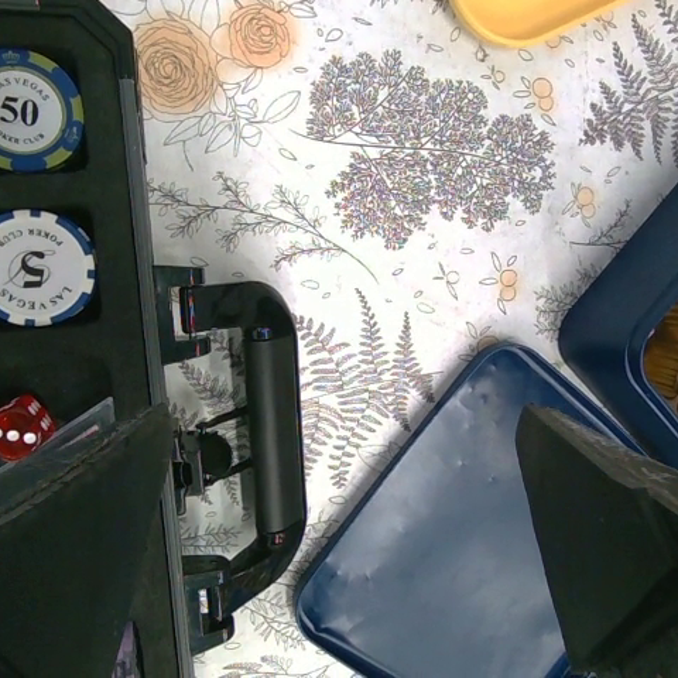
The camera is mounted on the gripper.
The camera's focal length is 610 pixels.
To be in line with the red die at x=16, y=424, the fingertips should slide 11.6 cm to the left.
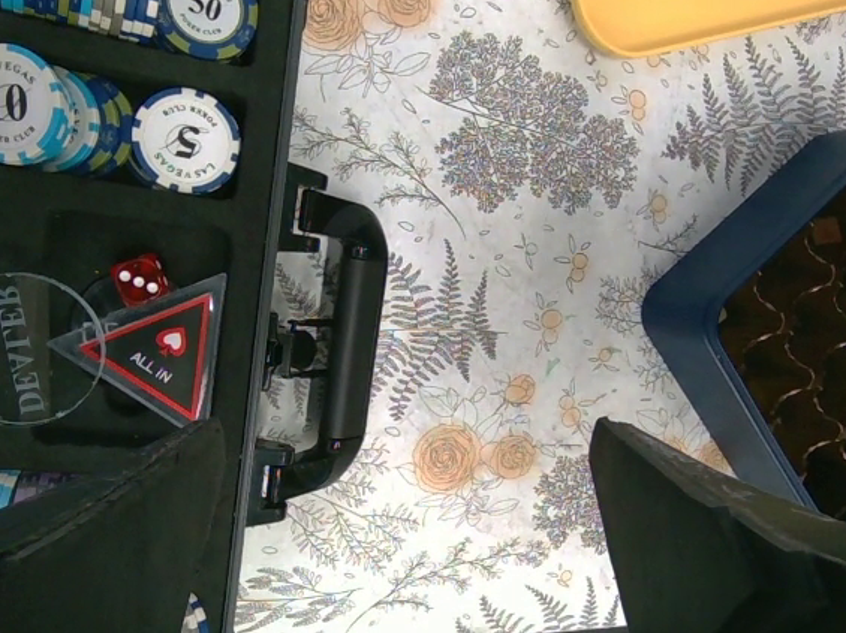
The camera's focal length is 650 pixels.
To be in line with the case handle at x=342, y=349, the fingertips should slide 3.5 cm to the left.
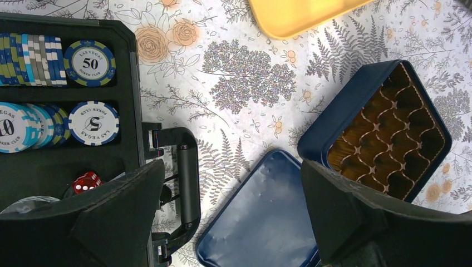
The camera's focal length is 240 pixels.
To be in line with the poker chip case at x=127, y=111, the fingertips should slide 9.8 cm to the left.
